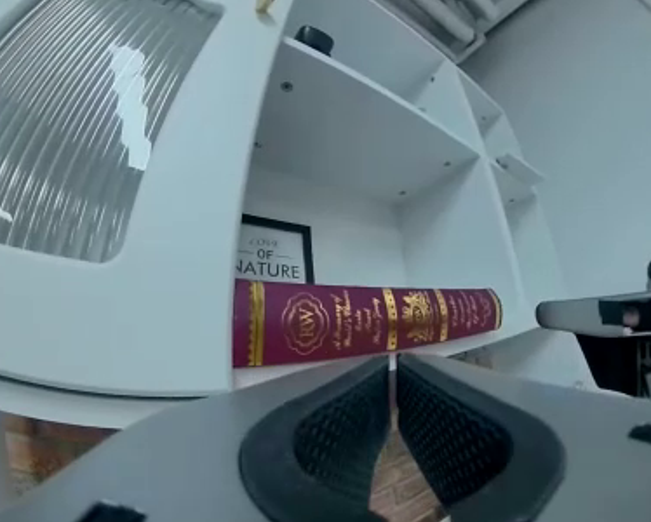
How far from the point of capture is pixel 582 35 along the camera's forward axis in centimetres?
54.9

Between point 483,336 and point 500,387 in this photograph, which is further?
point 483,336

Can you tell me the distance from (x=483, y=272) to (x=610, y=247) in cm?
67.3

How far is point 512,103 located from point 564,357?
1.082m

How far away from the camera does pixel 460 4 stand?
0.943 m

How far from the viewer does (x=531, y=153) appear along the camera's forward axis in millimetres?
785

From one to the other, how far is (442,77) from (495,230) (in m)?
0.415

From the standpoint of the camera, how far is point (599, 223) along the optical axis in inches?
22.61

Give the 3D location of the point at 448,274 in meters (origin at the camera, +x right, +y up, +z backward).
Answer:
(0.228, -0.028, -0.458)

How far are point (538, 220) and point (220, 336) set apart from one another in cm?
71.5

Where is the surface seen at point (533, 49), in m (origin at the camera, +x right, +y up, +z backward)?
(0.933, 1.024, -0.758)

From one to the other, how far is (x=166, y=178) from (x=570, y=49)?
1504mm

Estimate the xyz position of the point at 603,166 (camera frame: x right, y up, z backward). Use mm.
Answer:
(958, 328, -559)

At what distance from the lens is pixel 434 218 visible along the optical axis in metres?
0.498

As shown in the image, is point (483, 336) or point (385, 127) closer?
point (483, 336)

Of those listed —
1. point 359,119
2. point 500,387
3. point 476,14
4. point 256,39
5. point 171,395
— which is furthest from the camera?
point 476,14

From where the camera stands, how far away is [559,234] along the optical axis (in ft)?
2.256

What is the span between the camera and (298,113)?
1.126 feet

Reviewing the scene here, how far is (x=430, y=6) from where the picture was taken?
2.592ft

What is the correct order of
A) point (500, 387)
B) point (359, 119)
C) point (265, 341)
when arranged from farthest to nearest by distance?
point (359, 119) → point (265, 341) → point (500, 387)

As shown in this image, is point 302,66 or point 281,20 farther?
point 302,66

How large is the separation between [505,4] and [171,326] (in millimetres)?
1715

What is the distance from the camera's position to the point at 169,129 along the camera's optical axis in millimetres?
146
